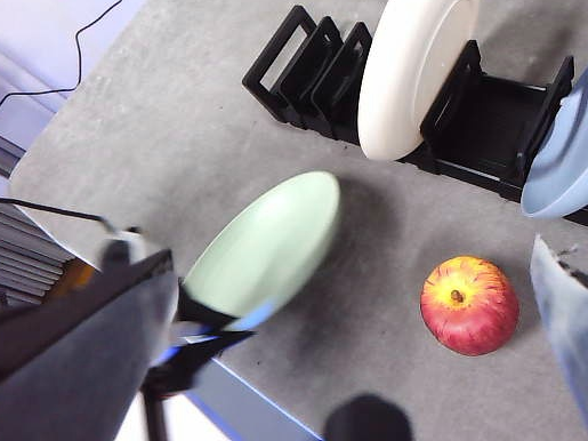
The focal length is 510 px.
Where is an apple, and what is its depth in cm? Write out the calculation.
Position in the image: (468, 306)
Edges: (427, 327), (511, 285)
Span in the image = √((511 - 427)² + (327 - 285)²) = 94 px
Physical span ≈ 7.0 cm
Depth = focal length · physical span / span in the image = 510 · 7.0 / 94 = 38.0 cm
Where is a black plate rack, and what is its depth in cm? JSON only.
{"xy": [485, 123], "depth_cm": 51.5}
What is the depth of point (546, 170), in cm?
44.1
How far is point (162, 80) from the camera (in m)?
0.782
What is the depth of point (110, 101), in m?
0.809
